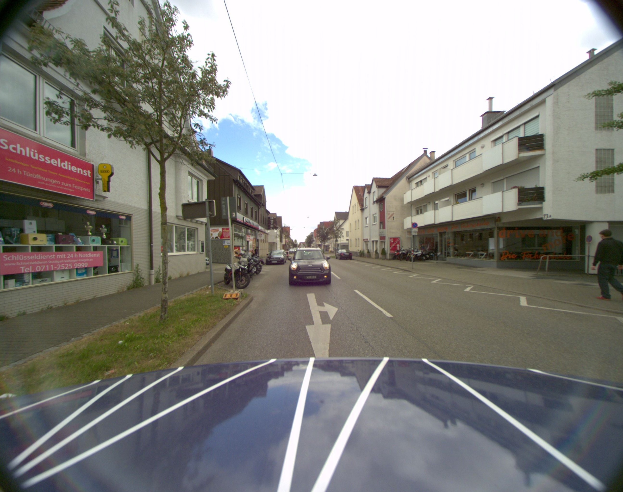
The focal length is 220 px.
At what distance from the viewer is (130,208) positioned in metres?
7.81

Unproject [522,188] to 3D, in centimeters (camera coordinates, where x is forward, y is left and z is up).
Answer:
(1239, -1187, 339)

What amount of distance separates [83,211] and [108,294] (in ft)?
8.49

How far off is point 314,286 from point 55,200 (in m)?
7.97

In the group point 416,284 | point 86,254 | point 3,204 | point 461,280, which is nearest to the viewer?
point 3,204

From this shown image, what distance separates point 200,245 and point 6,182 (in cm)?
889

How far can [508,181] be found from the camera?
13.3 meters

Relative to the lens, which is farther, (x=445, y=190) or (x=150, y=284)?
(x=445, y=190)

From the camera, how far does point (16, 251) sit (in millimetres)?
4855

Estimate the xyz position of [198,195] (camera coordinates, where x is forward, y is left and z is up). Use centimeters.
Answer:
(1284, 672, 311)

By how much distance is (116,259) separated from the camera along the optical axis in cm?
723

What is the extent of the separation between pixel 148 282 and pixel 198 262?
4.40 metres

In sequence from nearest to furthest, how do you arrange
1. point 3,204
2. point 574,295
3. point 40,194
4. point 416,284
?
1. point 3,204
2. point 40,194
3. point 574,295
4. point 416,284

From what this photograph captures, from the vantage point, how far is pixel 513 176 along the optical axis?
1300 centimetres

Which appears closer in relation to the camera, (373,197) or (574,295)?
(574,295)

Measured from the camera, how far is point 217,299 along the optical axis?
6.60 metres

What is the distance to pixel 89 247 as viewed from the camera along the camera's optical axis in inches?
251

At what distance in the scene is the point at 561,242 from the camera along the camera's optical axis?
15.3m

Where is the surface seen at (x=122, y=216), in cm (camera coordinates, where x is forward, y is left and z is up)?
(747, 650, 108)

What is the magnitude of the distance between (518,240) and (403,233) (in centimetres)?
1118

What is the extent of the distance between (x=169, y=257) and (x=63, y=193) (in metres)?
5.26

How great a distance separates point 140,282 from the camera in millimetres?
8025

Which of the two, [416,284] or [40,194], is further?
[416,284]
